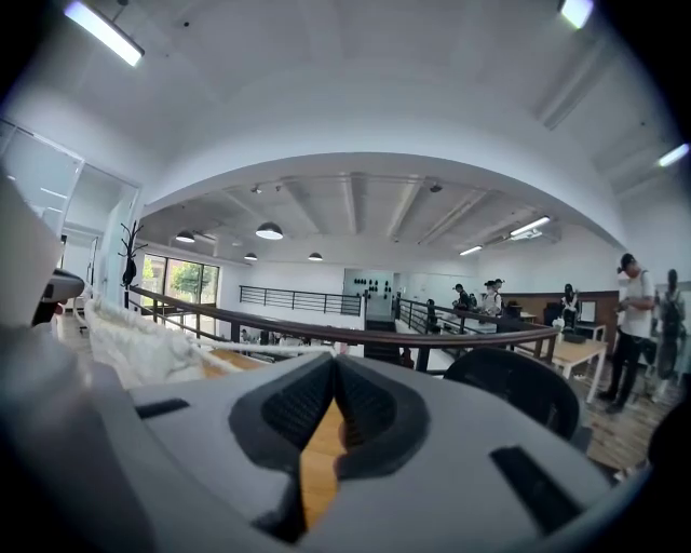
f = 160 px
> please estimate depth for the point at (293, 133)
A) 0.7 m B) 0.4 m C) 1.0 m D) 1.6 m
C
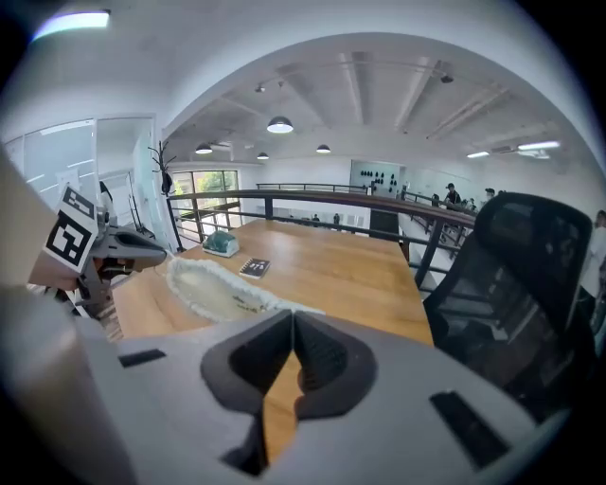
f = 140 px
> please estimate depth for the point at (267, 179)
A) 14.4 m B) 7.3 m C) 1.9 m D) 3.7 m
B
